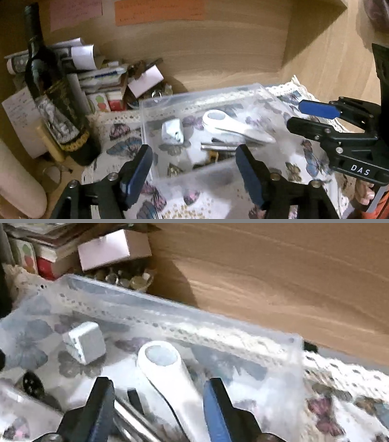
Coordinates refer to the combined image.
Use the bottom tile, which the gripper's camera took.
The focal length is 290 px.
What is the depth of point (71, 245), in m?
0.352
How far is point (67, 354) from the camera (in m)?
0.309
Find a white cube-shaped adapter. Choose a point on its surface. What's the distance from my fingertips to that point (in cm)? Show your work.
Where the fingertips would meet: at (159, 396), depth: about 12.9 cm
White cube-shaped adapter: at (85, 342), depth: about 28.7 cm
Forward = object depth - fingertip depth = 28.7 - 12.9 = 15.8 cm
Right of the fingertips: about -7.3 cm
Down from the fingertips: about -1.0 cm
Total distance = sqrt(forward^2 + right^2 + down^2) = sqrt(15.8^2 + (-7.3)^2 + (-1.0)^2) = 17.4 cm
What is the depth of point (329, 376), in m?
0.293
